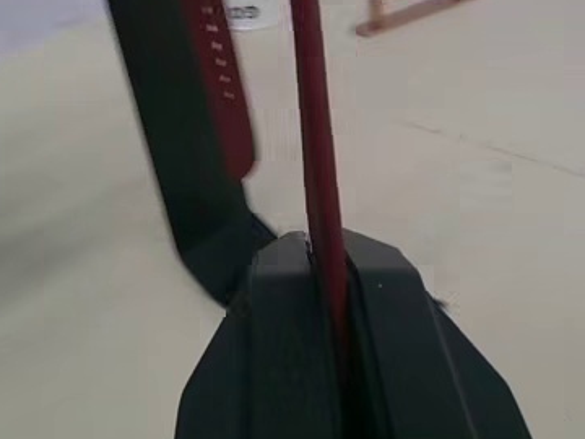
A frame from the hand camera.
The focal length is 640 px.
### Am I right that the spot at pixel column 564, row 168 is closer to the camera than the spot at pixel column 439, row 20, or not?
yep

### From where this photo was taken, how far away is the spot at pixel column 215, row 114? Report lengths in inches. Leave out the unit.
11.4

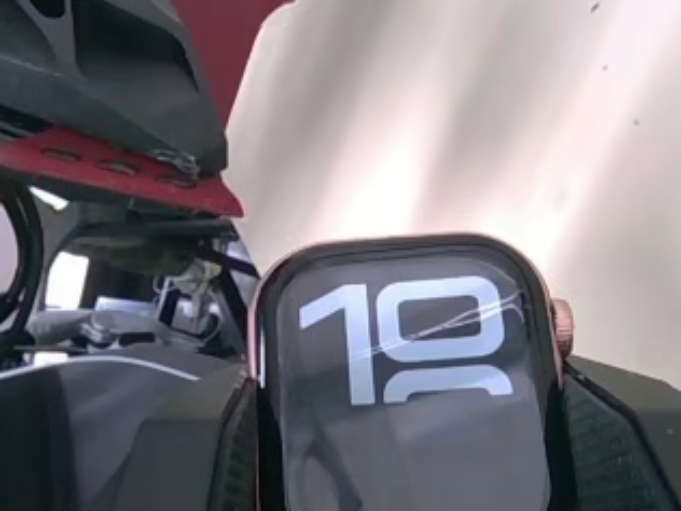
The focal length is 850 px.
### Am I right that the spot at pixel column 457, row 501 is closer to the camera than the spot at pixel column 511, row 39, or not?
yep

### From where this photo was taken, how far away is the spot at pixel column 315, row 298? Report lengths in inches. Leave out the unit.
4.0

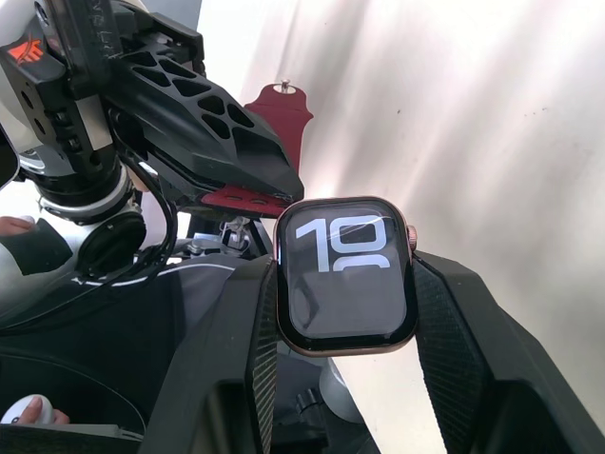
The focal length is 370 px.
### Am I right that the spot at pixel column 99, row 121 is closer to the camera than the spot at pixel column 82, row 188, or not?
yep

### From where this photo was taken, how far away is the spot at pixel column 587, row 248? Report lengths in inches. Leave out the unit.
3.7

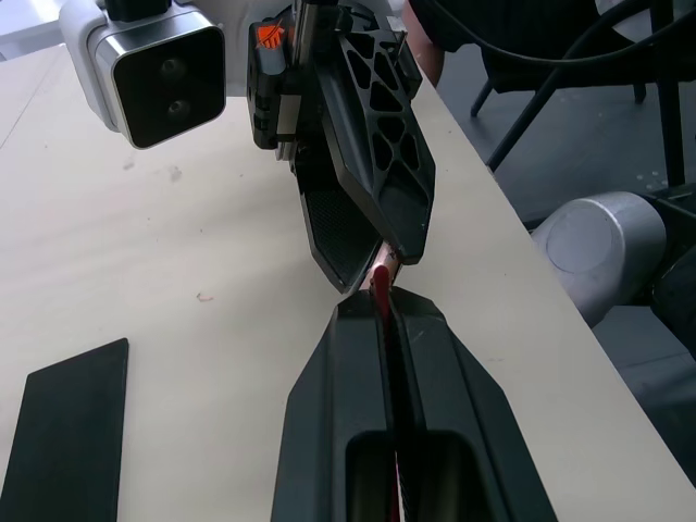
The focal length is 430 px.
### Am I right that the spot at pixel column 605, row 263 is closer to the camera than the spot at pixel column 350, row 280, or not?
nope

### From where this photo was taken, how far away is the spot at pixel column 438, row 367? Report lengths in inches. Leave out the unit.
2.7

